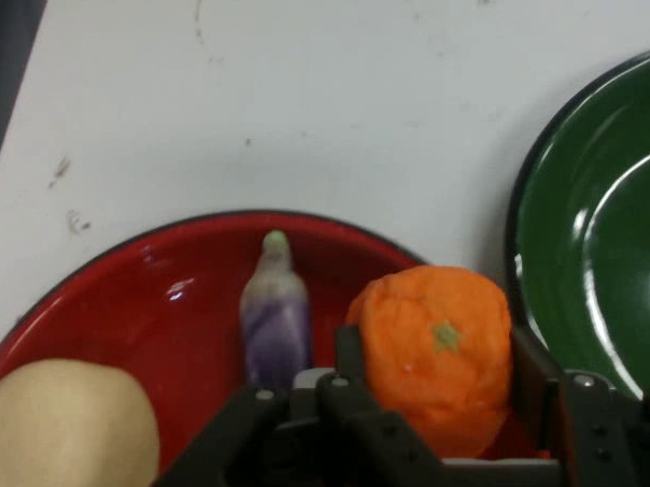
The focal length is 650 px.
<question>Depth of the green plate located at (604,230) from the viewer (cm)? Round it.</question>
<answer>~28 centimeters.</answer>
<question>Depth of point (490,149) from the viewer (cm)? Round it.</question>
<answer>~31 centimeters.</answer>
<question>Depth of point (548,482) from the viewer (cm)? Round it.</question>
<answer>~11 centimeters.</answer>
<question>Depth of point (8,72) from the viewer (cm)? Round it.</question>
<answer>~39 centimeters.</answer>
<question>Depth of point (46,409) from the viewer (cm)? Round it.</question>
<answer>~23 centimeters.</answer>
